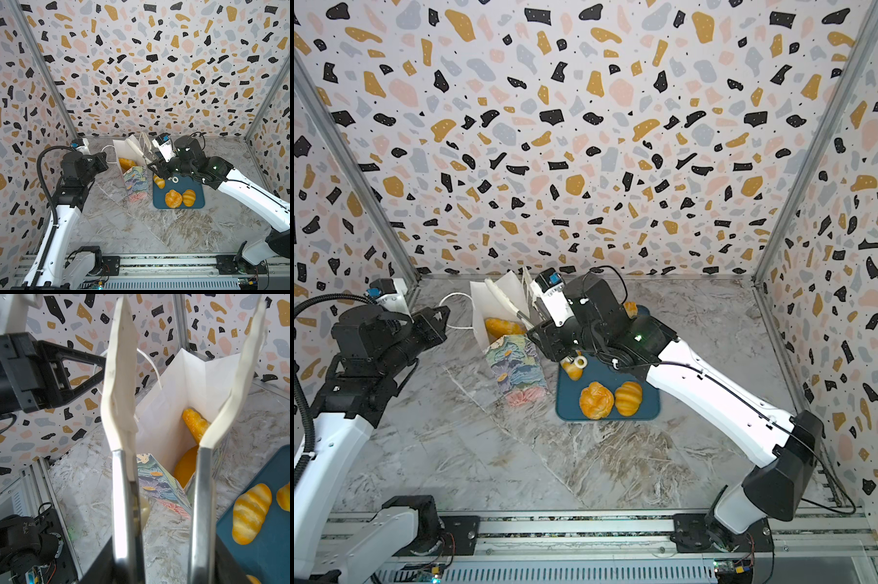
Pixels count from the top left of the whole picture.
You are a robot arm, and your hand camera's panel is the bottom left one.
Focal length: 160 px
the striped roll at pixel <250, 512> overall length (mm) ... 128
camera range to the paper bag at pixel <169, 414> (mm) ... 299
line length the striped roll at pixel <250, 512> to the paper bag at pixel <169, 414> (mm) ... 252
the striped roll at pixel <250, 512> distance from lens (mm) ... 335
